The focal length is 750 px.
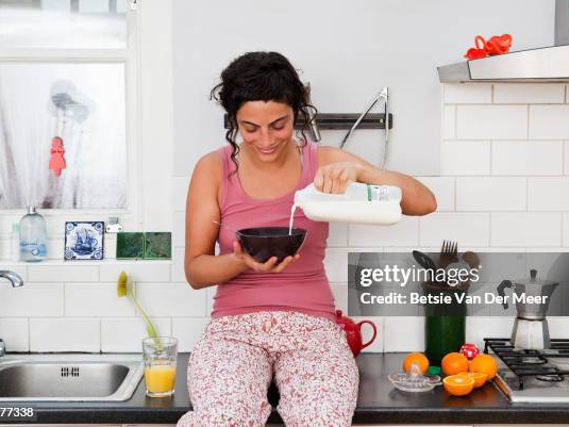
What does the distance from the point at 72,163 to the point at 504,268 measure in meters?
1.40

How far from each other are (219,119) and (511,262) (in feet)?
3.31

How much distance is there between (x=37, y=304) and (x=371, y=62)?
4.15ft

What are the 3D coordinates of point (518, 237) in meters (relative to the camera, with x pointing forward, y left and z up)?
(2.33, -0.73, -0.08)

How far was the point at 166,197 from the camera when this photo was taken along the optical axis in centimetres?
237

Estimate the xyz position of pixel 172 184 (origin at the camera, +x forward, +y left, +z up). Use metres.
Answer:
(2.31, 0.34, 0.09)

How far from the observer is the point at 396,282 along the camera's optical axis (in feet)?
7.77

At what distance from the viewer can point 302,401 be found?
5.41ft

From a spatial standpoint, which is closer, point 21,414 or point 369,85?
point 21,414

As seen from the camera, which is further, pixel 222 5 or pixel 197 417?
pixel 222 5

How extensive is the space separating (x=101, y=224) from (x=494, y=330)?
1273mm

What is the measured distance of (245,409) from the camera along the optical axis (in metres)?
1.60

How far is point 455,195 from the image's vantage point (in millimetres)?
2321

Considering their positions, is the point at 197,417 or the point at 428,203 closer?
the point at 197,417

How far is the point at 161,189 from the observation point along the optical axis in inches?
93.0

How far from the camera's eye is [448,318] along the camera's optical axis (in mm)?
2225

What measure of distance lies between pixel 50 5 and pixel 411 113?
117cm

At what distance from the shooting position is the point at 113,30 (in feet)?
7.69

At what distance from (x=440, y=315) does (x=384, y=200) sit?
618 mm

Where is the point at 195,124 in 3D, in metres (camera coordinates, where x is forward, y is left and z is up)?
(2.30, 0.27, 0.27)

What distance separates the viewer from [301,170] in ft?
6.66
